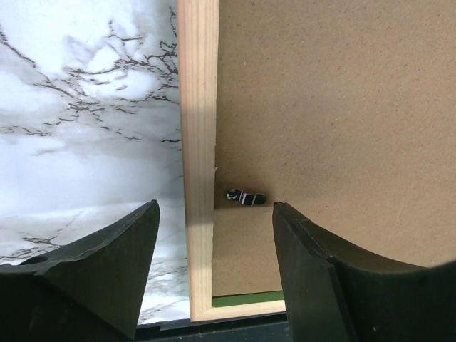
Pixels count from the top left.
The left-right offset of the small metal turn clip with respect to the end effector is 11 mm to the right.
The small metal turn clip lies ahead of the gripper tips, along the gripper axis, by 10 mm.
